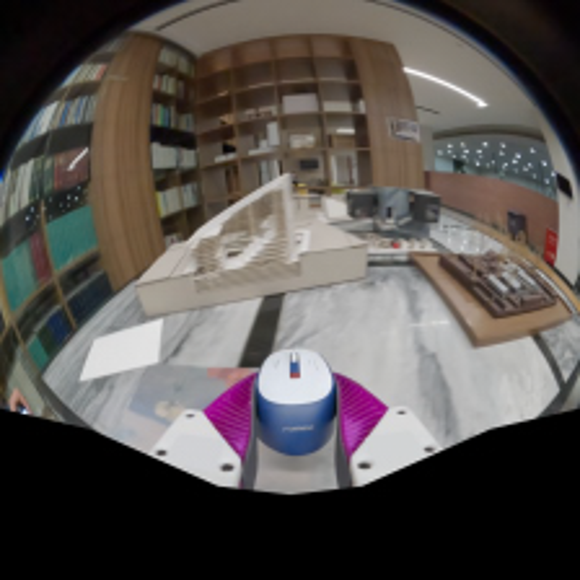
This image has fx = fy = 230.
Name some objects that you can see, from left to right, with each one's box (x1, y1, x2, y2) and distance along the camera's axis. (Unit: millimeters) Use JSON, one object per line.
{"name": "white paper sheet", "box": [80, 318, 163, 381], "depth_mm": 358}
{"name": "white architectural model", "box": [137, 176, 368, 316], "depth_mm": 470}
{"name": "wooden bookshelf", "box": [150, 41, 205, 241], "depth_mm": 2366}

